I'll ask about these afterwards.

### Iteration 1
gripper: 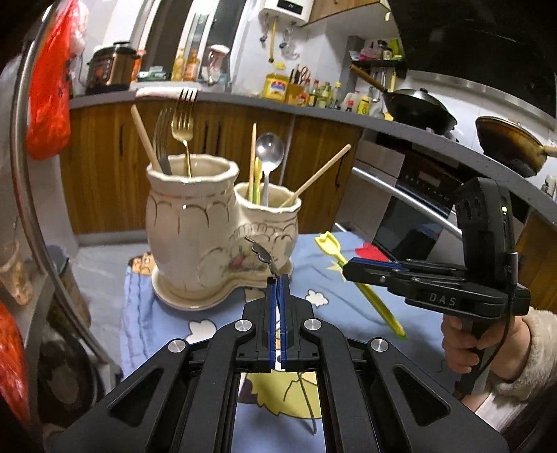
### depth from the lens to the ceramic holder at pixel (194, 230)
Approximately 16.1 centimetres.

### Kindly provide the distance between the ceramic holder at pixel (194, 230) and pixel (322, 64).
Approximately 154.1 centimetres.

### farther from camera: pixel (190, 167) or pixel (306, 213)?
Pixel (306, 213).


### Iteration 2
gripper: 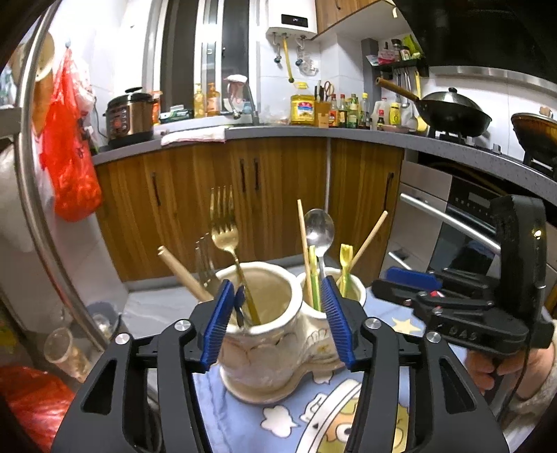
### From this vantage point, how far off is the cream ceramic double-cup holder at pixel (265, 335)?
Approximately 13.6 centimetres.

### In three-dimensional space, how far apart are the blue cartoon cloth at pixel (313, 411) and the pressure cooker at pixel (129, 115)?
Approximately 116.7 centimetres.

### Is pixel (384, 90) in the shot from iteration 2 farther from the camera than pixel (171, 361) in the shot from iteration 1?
Yes.

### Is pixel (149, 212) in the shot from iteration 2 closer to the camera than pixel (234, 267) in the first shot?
No.

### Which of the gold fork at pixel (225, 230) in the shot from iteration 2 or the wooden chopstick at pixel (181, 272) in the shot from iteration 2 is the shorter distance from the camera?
The wooden chopstick.

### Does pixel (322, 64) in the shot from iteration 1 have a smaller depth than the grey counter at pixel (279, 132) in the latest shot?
No.

